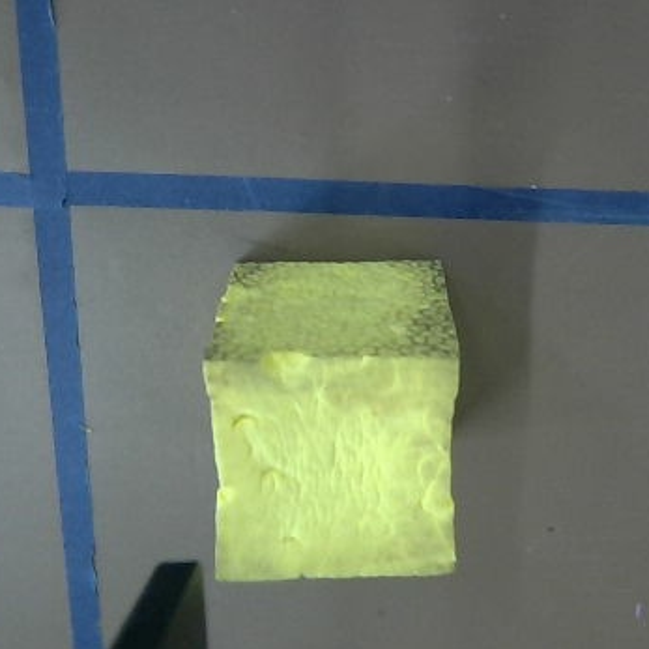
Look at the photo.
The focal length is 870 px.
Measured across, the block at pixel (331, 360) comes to 5 cm.
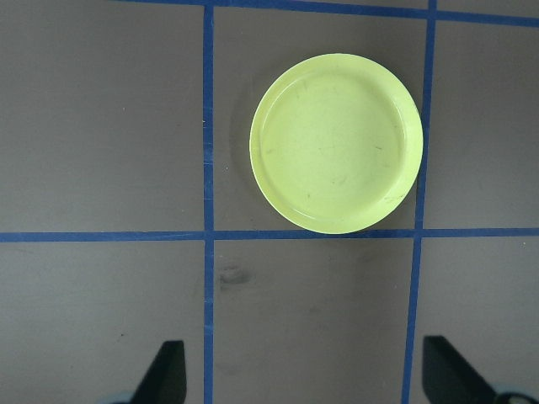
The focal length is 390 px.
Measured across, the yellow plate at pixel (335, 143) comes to 19 cm.
